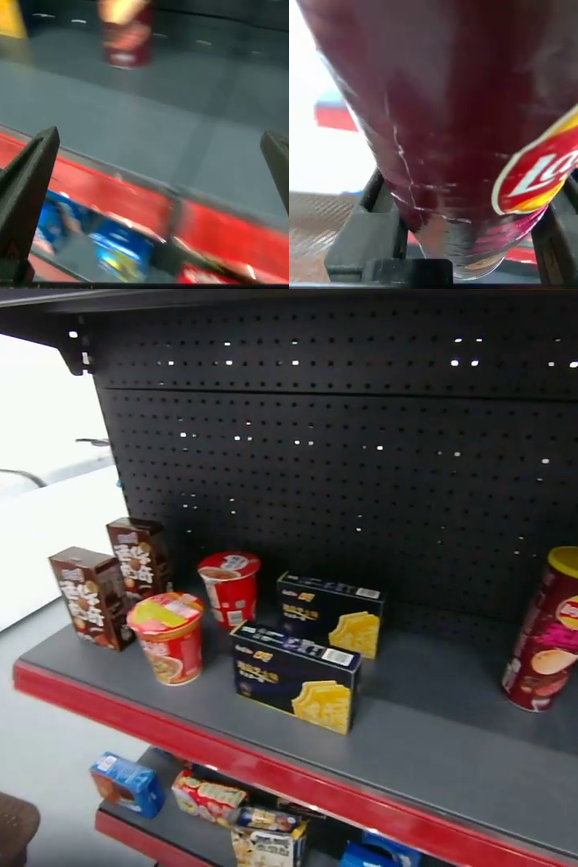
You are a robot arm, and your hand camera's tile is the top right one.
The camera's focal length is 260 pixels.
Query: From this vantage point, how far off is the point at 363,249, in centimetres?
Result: About 7.0 centimetres.
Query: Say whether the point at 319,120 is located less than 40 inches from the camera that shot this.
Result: Yes.
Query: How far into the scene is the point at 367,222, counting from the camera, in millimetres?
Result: About 77 millimetres.
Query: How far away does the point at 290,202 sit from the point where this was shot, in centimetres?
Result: About 41.7 centimetres.
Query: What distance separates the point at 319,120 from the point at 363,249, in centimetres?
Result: About 47.5 centimetres.
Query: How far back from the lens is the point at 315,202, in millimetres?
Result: About 415 millimetres.
